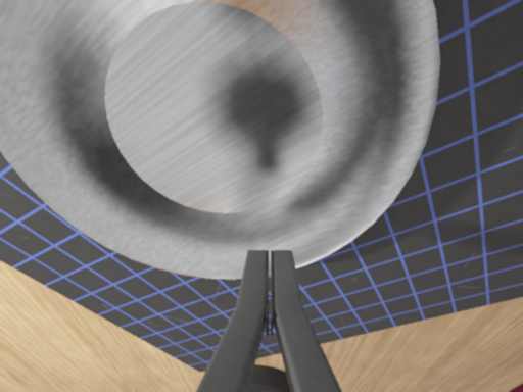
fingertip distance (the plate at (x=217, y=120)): 6 cm
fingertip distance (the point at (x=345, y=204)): 5 cm
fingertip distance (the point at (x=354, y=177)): 5 cm
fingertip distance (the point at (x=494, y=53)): 12 cm
